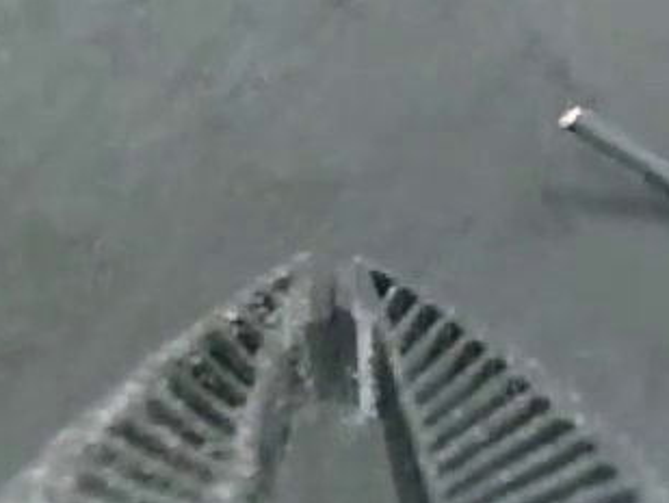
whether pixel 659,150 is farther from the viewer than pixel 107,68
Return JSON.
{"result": true}
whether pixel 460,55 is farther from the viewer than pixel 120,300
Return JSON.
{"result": true}
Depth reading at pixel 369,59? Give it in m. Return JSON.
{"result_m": 0.200}
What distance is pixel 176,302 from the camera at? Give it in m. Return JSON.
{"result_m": 0.177}
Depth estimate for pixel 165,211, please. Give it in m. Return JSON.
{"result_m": 0.180}
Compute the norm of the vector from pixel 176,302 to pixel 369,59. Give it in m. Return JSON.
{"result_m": 0.063}
